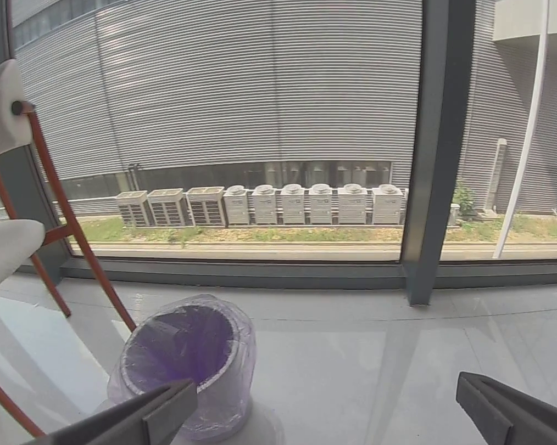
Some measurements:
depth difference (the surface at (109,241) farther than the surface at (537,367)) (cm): 60.9
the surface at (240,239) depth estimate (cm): 99.7
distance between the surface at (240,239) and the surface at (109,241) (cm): 57.9
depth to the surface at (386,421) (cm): 50.1
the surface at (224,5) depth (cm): 67.3
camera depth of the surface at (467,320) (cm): 70.0
